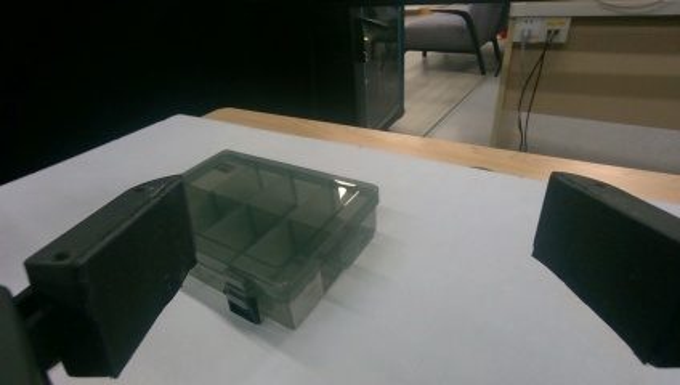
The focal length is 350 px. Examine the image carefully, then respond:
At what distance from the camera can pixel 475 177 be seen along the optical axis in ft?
1.27

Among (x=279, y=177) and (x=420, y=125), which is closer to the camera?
(x=279, y=177)

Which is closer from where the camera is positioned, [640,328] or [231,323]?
[640,328]

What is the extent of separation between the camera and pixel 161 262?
76 millimetres

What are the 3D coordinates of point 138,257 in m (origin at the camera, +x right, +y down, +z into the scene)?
(-0.040, 0.013, 0.068)

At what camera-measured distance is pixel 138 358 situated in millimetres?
235

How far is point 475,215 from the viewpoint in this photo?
332mm

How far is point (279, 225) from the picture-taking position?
0.28m

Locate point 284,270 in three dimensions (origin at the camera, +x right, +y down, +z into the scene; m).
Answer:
(-0.036, 0.051, 0.229)

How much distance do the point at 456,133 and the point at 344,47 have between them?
3.221ft

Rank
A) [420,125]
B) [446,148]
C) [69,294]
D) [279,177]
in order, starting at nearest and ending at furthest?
[69,294] → [279,177] → [446,148] → [420,125]

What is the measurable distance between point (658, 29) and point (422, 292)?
137.1 centimetres

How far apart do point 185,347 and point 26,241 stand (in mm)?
259

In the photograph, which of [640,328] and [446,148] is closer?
[640,328]

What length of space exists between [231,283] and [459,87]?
2979 mm

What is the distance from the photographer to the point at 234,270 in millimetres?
236

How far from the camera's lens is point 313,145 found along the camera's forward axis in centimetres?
49.7

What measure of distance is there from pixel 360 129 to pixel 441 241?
31.7 centimetres

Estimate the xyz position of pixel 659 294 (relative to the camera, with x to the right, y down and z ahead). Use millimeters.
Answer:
(56, 18, 60)

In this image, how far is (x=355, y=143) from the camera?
1.765 ft

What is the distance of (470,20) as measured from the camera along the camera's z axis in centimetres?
304.7

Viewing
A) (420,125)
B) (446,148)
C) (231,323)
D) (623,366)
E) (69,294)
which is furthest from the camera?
(420,125)

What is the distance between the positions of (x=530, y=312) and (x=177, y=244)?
0.24m
